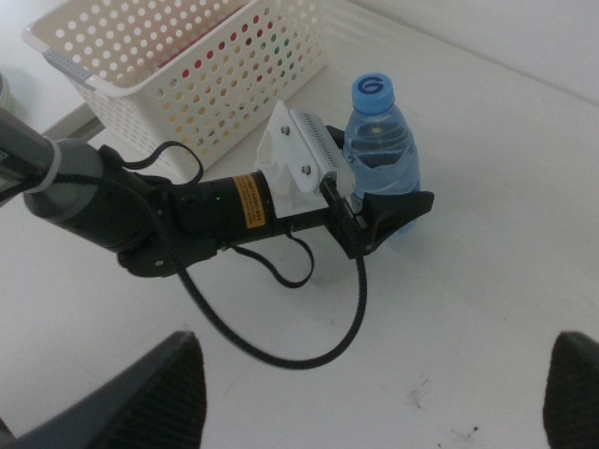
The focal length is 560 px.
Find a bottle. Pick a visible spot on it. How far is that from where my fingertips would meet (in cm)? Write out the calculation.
Where the fingertips would meet: at (371, 379), depth ≈ 11.9 cm
Bottle: at (382, 156), depth ≈ 44.3 cm
Ahead = object depth - fingertip depth = 44.3 - 11.9 = 32.4 cm
Right of the fingertips ≈ 2.9 cm
Down from the fingertips ≈ -8.8 cm
Distance = sqrt(ahead^2 + right^2 + down^2) = sqrt(32.4^2 + 2.9^2 + (-8.8)^2) = 33.7 cm
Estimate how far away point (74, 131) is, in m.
0.703
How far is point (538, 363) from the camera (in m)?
0.449
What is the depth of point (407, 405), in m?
0.441
